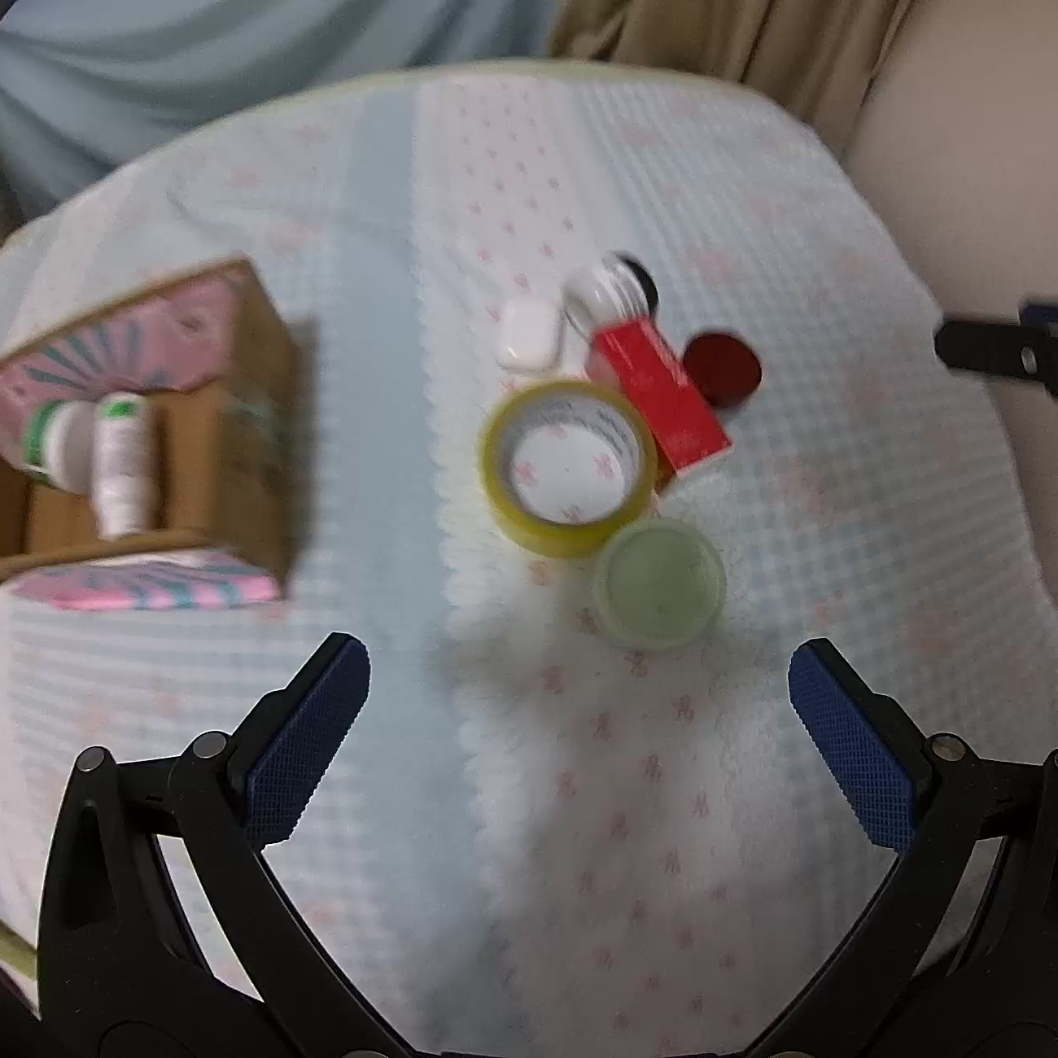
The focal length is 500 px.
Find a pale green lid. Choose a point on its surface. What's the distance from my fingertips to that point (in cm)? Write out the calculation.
Where the fingertips would meet: pixel (580, 631), depth: about 13.1 cm
Pale green lid: pixel (658, 583), depth: about 25.3 cm
Ahead = object depth - fingertip depth = 25.3 - 13.1 = 12.2 cm
Right of the fingertips: about 4.0 cm
Down from the fingertips: about 0.8 cm
Total distance = sqrt(ahead^2 + right^2 + down^2) = sqrt(12.2^2 + 4.0^2 + 0.8^2) = 12.9 cm
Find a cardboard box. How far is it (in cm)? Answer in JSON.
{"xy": [243, 456], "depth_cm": 21.8}
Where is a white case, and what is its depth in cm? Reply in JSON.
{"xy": [530, 334], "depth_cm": 32.0}
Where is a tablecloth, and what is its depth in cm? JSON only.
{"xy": [745, 203], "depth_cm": 40.9}
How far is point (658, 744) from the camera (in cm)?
25.3
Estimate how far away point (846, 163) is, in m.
0.612
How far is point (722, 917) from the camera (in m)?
0.212
